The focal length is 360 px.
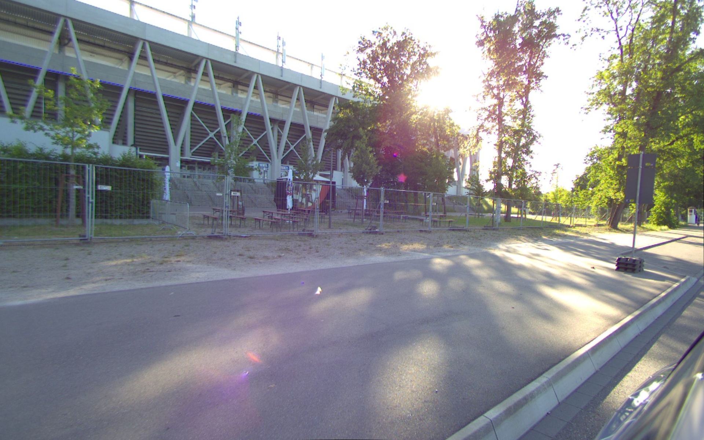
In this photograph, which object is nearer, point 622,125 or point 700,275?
point 700,275

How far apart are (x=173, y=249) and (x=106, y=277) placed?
323cm

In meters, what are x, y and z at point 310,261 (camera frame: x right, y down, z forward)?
(-0.84, 1.00, 8.24)

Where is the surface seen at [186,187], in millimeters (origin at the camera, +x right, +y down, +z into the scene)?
(-20207, -3446, 45777)

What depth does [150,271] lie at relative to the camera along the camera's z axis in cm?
639

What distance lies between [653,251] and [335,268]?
14637 mm

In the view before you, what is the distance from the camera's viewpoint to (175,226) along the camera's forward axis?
1442cm

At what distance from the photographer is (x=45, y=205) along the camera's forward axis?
13.3 m

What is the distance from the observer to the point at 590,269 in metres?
9.00

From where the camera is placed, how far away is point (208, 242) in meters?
10.5

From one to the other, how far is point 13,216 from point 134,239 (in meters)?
6.10

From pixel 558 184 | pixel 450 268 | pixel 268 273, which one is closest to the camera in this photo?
pixel 268 273

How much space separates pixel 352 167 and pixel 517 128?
15.9 metres

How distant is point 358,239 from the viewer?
1324 centimetres

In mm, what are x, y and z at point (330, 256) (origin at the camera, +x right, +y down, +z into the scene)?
(-419, 978, 9130)

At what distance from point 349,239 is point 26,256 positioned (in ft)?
28.1

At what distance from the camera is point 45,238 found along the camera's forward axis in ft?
31.7

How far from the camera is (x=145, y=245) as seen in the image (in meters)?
9.36

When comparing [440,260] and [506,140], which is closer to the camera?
[440,260]

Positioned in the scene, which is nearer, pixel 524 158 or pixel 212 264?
pixel 212 264

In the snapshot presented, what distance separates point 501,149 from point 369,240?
2301cm

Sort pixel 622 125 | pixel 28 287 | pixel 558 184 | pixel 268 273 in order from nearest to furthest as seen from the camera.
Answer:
pixel 28 287 < pixel 268 273 < pixel 622 125 < pixel 558 184

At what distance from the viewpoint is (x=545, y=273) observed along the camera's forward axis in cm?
803
